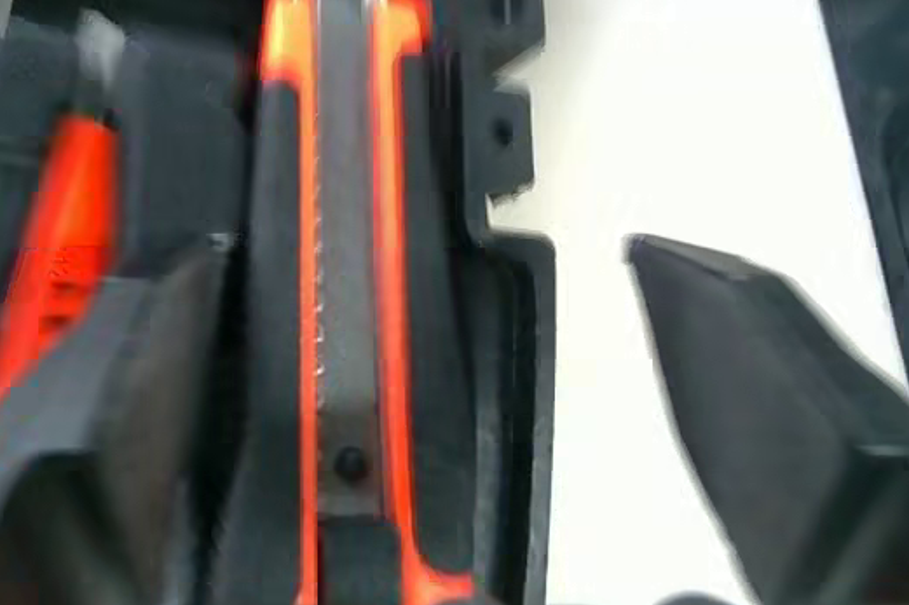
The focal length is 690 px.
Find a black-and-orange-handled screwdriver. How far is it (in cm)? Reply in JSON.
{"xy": [65, 255], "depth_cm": 10.1}
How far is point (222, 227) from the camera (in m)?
0.107
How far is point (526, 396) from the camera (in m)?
0.113
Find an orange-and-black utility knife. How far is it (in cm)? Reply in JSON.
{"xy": [351, 497], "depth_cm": 10.1}
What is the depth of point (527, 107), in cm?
12.0
